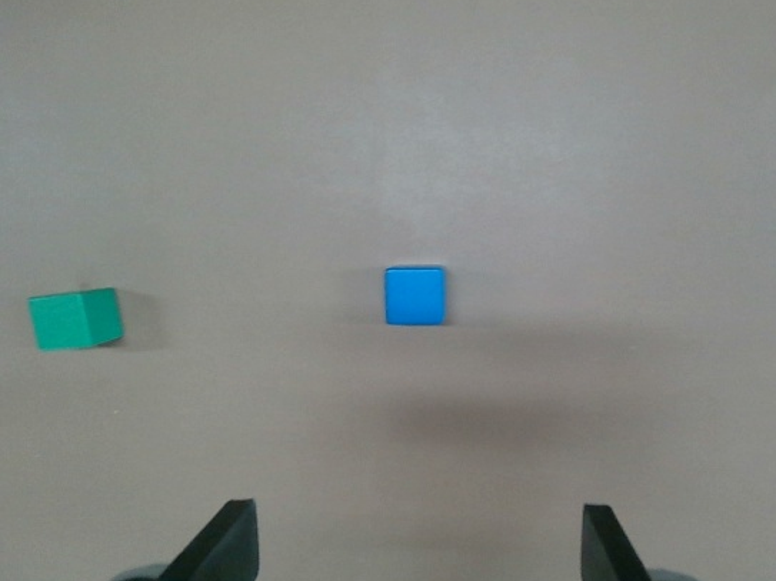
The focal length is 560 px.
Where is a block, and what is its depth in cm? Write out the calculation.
Position in the image: (77, 319)
Edges: (73, 291), (79, 347)
Apparent span = √((79 - 73)² + (347 - 291)²) = 56 px
Physical span ≈ 5.0 cm
Distance = focal length × physical span / apparent span = 560 × 5.0 / 56 = 50.0 cm
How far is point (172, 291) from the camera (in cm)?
53.4
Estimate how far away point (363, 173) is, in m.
0.512
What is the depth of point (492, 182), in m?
0.510
